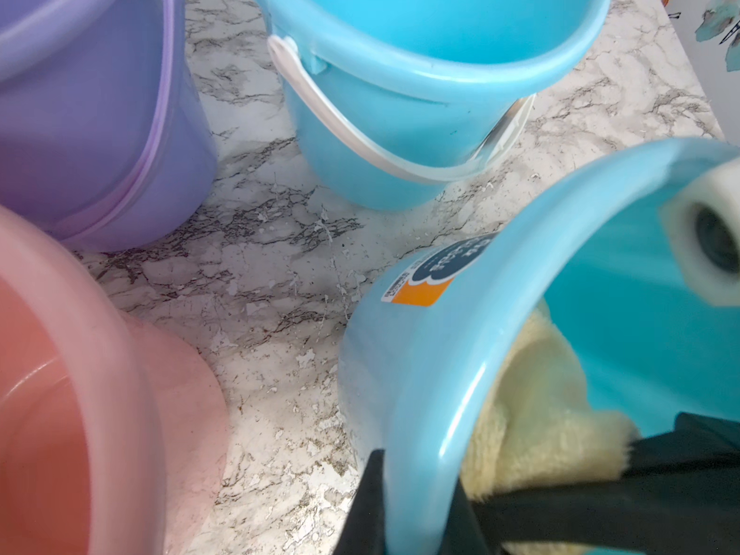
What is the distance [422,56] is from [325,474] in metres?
0.267

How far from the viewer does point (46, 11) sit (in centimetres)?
12.1

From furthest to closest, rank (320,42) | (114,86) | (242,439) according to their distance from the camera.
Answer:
(242,439), (114,86), (320,42)

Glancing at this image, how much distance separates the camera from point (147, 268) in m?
0.274

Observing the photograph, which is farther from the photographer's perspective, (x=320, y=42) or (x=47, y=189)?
(x=47, y=189)

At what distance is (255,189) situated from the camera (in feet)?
0.989

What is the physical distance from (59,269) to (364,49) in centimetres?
12.1

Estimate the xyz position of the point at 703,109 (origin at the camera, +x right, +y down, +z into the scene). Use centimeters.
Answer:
(48.7, -23.1, 41.8)

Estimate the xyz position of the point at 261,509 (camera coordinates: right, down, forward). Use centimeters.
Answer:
(-8.0, 16.2, 24.3)

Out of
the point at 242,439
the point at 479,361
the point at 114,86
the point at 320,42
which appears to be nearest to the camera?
the point at 479,361

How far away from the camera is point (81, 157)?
0.167 metres

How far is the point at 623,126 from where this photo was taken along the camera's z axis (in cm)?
38.7

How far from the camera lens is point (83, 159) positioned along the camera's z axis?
16.8 centimetres

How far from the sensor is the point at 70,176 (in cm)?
17.1

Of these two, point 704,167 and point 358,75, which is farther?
point 358,75

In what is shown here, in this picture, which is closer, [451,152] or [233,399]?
[451,152]

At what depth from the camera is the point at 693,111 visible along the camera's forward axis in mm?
414

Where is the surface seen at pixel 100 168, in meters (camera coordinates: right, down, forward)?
(-0.135, -0.051, 0.177)

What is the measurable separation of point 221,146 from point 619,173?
0.321 metres

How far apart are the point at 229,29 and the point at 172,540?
418mm

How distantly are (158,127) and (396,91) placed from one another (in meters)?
0.119

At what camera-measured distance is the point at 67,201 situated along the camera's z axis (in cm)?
18.1

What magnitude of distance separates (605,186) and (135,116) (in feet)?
0.680
